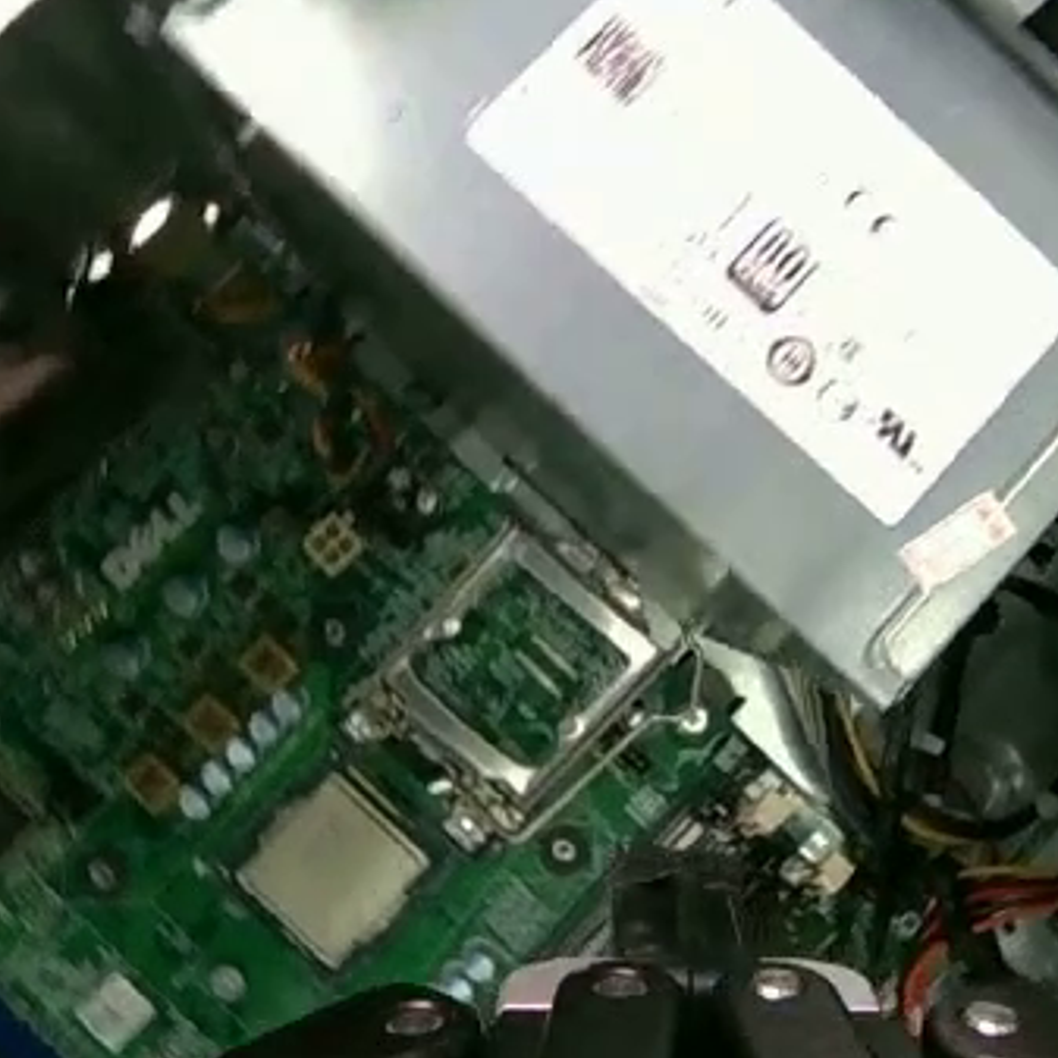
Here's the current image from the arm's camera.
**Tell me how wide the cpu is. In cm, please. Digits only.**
3.6

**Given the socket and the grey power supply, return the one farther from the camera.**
socket

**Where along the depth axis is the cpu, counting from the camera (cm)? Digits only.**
28.4

